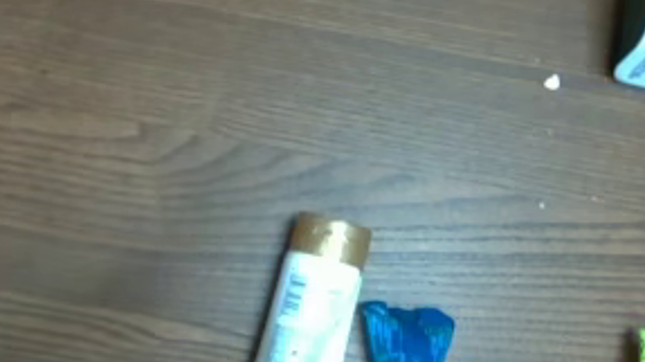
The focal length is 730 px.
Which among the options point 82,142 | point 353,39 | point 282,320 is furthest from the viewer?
point 353,39

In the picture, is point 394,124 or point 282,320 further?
point 394,124

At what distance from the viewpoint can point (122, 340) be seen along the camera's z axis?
0.457 m

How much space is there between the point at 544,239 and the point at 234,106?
229 millimetres

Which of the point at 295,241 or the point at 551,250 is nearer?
the point at 295,241

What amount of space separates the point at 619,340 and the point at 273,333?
0.237 metres

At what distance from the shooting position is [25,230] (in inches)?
18.26

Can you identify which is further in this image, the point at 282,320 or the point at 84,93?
the point at 84,93

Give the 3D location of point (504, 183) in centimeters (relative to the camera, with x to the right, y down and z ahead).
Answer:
(12.5, 0.2, 50.6)

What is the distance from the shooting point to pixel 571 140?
51.7cm

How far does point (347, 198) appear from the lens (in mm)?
491

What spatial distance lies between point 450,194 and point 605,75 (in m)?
0.147

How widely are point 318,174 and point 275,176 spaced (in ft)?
0.094

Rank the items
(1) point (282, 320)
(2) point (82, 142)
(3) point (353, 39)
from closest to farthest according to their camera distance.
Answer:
(1) point (282, 320), (2) point (82, 142), (3) point (353, 39)

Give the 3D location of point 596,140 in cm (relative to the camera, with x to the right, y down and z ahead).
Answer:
(19.3, -2.8, 52.0)

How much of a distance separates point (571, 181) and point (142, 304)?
11.92 inches

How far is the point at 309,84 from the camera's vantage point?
0.504 m

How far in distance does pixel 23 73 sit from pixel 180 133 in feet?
0.370

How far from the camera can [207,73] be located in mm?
498

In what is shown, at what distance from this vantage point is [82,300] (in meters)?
0.459

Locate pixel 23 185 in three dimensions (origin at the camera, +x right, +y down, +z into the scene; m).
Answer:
(-0.195, 0.003, 0.469)

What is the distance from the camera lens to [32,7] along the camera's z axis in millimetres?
494

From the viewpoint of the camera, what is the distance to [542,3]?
1.758ft
